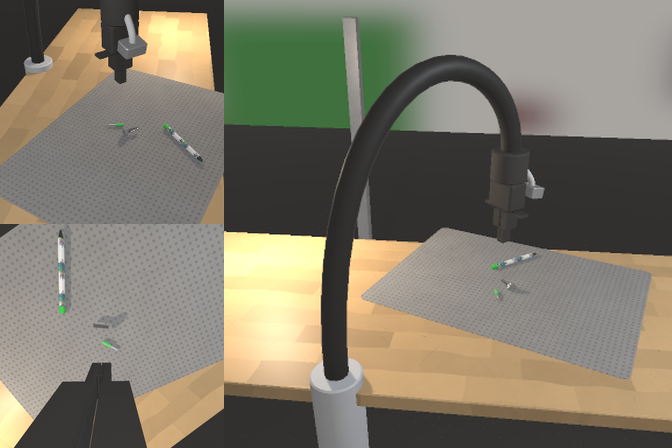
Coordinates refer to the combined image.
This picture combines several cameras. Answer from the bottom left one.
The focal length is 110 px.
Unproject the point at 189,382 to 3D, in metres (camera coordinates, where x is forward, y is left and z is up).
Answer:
(0.254, -0.185, -0.111)

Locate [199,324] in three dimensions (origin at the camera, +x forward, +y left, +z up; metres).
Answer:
(0.224, -0.185, 0.023)

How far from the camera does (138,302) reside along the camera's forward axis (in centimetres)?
21.5

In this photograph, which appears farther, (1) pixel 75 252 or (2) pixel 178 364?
(2) pixel 178 364

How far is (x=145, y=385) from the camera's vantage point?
0.256 meters

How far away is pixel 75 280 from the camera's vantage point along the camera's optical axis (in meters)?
0.207

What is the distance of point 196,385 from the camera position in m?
0.255

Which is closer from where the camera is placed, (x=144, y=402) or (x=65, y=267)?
(x=65, y=267)

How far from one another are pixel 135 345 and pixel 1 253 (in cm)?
31.2

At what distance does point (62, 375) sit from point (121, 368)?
141mm

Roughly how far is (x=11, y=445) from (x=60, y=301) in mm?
424

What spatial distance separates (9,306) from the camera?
21.8 centimetres

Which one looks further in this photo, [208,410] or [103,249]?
[208,410]

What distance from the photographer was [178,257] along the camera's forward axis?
198 mm

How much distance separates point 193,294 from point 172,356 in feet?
0.440

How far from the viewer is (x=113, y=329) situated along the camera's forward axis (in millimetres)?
227

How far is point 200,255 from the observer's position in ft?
0.647

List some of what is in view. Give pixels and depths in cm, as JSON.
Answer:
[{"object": "plug", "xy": [109, 345], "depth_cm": 22.7}, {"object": "bolt", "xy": [104, 326], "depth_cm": 21.3}, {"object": "pen", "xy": [61, 272], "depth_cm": 19.5}]
